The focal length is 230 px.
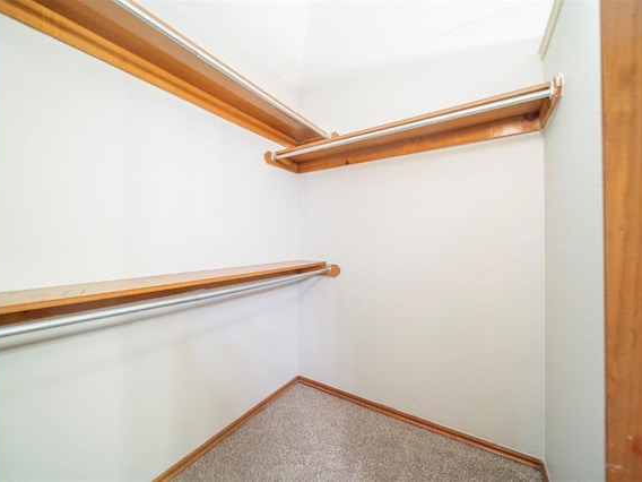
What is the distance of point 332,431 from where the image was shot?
1329mm

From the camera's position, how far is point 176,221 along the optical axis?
3.54 feet

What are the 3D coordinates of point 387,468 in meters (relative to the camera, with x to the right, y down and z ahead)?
(0.31, 1.09, 1.12)

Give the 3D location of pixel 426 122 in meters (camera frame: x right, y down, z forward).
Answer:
(0.49, -0.55, 1.10)

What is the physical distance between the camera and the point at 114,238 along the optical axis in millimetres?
881

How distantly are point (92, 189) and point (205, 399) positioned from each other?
1.11 metres

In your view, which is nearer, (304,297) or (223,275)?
(223,275)

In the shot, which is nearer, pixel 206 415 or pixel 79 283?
pixel 79 283

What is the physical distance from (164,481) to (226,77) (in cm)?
182

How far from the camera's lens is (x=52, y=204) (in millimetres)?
744

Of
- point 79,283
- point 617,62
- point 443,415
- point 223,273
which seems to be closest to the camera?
point 617,62

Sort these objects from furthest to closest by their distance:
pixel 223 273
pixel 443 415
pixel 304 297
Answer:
pixel 304 297 → pixel 443 415 → pixel 223 273

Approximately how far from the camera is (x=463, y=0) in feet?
3.90

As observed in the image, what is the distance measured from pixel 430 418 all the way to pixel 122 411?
5.05 ft

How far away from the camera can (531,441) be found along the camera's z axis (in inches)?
45.3

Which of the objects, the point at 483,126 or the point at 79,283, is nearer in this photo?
the point at 79,283

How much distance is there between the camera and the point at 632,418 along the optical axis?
1.54 feet

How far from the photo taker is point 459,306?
1.27m

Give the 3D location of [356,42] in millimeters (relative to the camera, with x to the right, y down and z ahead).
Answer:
(213, -1236, 1451)

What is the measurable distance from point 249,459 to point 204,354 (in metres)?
0.56

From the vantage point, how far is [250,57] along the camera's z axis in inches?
56.7

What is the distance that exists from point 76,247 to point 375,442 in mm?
1648

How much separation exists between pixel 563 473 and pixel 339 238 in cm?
137
